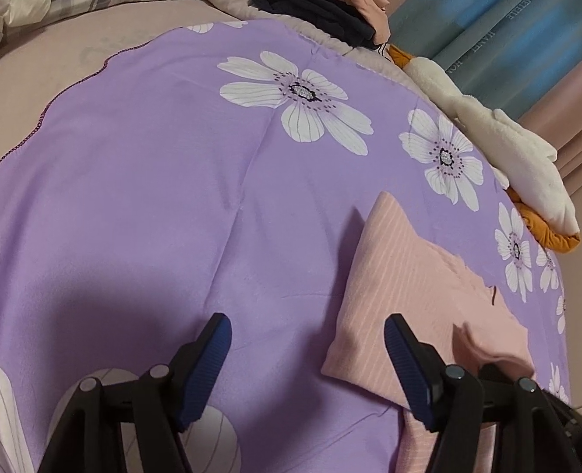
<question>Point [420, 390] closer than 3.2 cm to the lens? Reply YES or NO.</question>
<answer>NO.</answer>
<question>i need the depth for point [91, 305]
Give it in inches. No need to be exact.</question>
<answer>4 in.</answer>
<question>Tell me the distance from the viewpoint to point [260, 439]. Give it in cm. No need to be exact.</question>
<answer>10 cm.</answer>
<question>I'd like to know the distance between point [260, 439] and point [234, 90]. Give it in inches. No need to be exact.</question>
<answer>12 in.</answer>
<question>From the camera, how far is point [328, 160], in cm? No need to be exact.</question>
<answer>27 cm.</answer>
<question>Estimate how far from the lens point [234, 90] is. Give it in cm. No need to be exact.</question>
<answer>26 cm.</answer>
